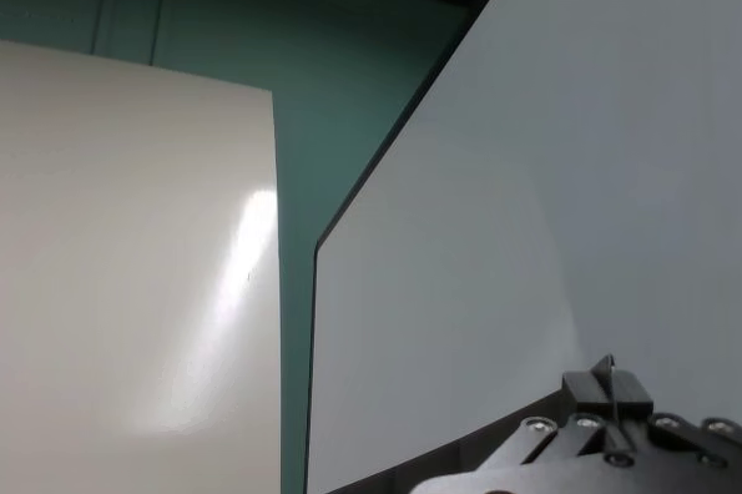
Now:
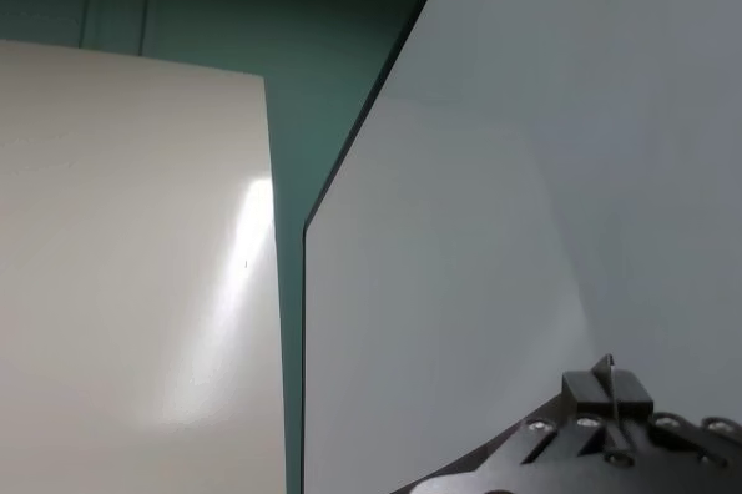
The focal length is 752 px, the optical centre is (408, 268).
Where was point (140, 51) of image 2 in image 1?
[150, 60]
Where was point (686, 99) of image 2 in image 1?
[732, 172]
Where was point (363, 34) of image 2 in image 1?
[371, 52]
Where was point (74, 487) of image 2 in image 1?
[70, 492]
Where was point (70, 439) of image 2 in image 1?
[68, 444]
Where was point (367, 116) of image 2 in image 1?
[390, 145]
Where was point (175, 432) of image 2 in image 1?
[172, 440]
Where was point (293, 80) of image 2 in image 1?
[300, 94]
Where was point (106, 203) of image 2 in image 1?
[112, 209]
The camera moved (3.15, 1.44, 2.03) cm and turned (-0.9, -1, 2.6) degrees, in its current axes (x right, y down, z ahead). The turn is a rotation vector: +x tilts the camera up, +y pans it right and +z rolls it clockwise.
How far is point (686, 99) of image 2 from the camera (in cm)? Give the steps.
Same point in image 1: (732, 172)
Lens distortion: small
Without the rotation = (732, 172) rotated by (0.9, 1, -2.6) degrees = (743, 144)
Disparity in x = 743 - 686 = 57 px
Pixels from centre = 743 - 408 = 335 px
Depth = (focal length * move right - pixels from centre * move ahead) / disparity = (752 * 3.15 - 335 * 2.03) / 57 = (2368.8 - 680.05) / 57 = 1688.75 / 57 = 29.6 cm
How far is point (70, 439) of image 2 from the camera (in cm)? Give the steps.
Same point in image 1: (68, 444)
Lens distortion: small
Without the rotation = (68, 444) rotated by (0.9, 1, -2.6) degrees = (93, 445)
Disparity in x = 93 - 70 = 23 px
Pixels from centre = 93 - 408 = -315 px
Depth = (focal length * move right - pixels from centre * move ahead) / disparity = (752 * 3.15 - (-315) * 2.03) / 23 = (2368.8 - (-639.45)) / 23 = 3008.25 / 23 = 130.8 cm
